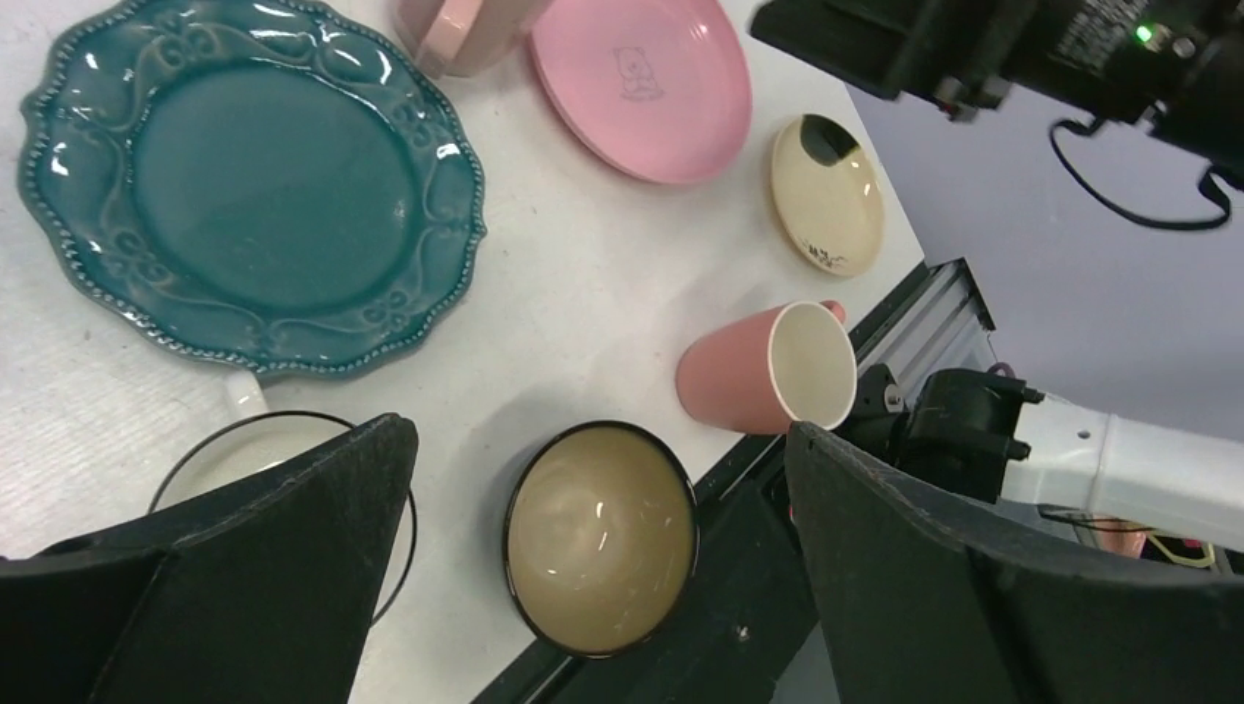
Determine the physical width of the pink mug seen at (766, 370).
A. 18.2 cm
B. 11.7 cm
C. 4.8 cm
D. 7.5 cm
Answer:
D
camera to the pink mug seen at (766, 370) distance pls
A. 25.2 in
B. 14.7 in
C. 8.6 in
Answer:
B
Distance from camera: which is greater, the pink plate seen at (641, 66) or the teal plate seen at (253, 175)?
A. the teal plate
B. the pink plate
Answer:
B
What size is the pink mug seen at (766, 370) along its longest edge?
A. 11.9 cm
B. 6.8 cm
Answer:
A
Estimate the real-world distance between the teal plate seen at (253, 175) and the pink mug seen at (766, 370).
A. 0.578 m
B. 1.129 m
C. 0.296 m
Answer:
C
